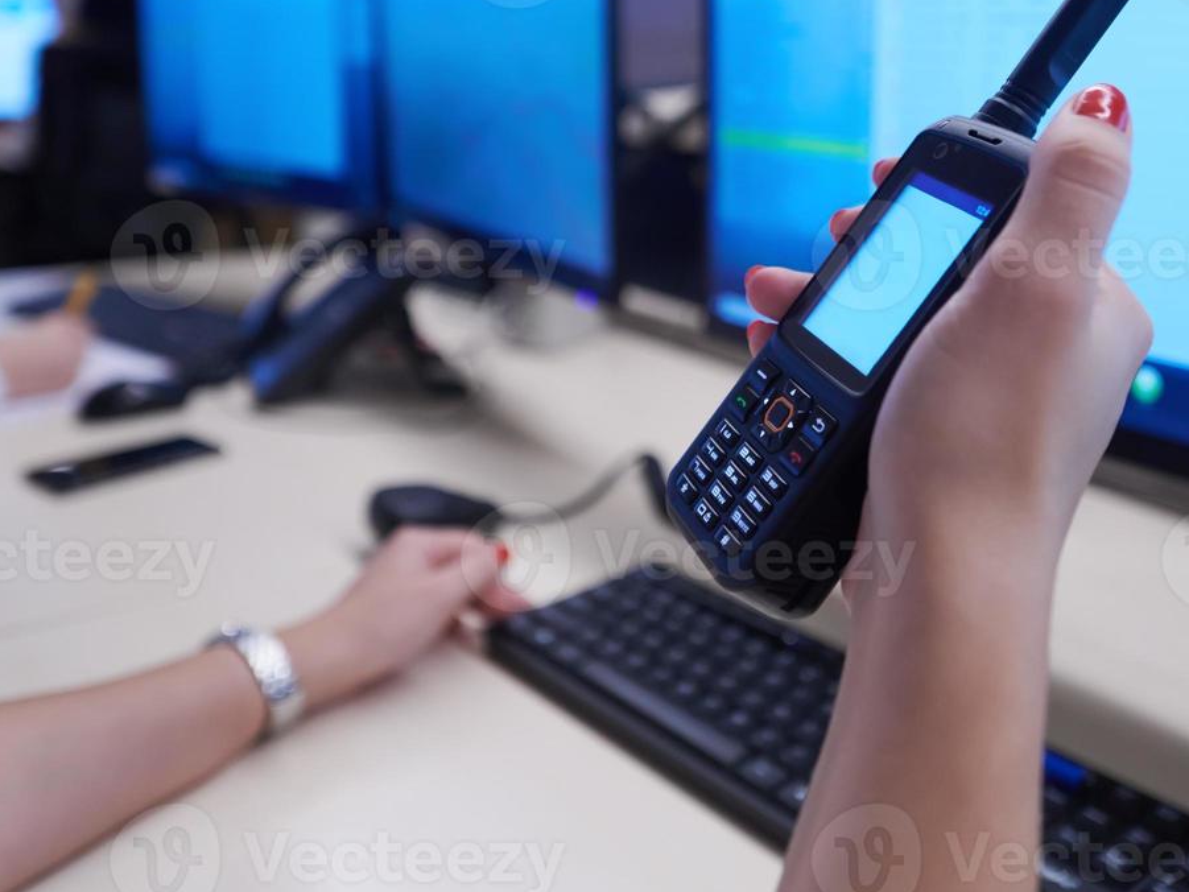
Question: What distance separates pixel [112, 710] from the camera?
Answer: 73.5 cm.

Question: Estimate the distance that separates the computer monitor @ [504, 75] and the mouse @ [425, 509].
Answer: 37.8 cm.

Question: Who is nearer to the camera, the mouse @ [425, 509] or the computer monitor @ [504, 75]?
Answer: The mouse.

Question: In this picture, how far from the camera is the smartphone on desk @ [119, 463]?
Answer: 109.1 cm.

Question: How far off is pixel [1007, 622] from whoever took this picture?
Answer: 50.0 cm.

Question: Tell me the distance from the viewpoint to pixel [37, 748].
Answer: 71.5 cm.

